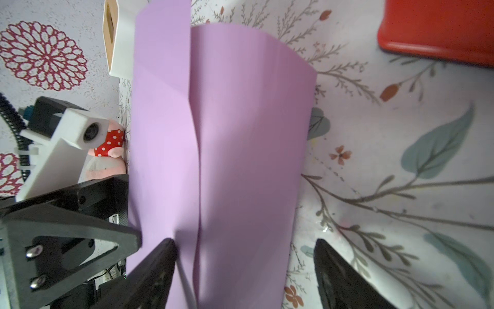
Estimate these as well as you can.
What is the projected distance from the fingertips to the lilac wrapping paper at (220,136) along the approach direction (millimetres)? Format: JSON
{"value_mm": 5}
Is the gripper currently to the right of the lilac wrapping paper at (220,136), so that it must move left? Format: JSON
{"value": true}
